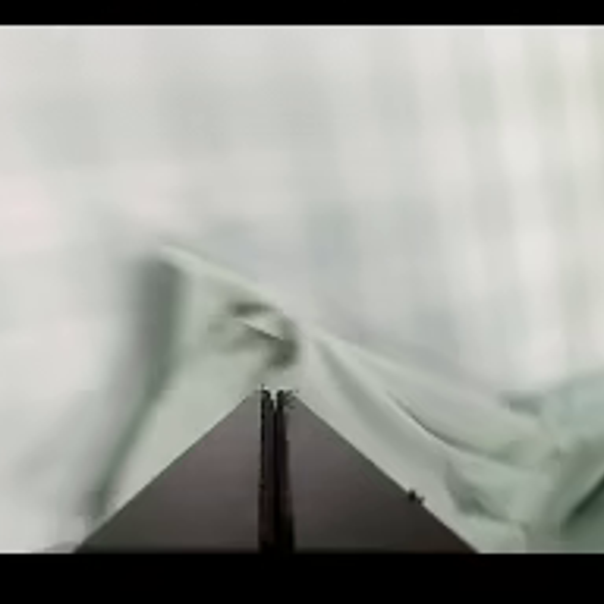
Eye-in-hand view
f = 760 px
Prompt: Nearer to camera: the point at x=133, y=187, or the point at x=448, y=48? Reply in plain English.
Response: The point at x=133, y=187, I think.

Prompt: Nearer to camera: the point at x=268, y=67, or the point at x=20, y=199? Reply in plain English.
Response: The point at x=20, y=199, I think.

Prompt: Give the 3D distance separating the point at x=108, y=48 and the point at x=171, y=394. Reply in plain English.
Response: About 7.7 in apart.

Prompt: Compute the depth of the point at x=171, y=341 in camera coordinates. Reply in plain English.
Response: Close to 17.1 in.

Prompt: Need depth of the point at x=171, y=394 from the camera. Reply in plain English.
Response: Around 17.2 in.

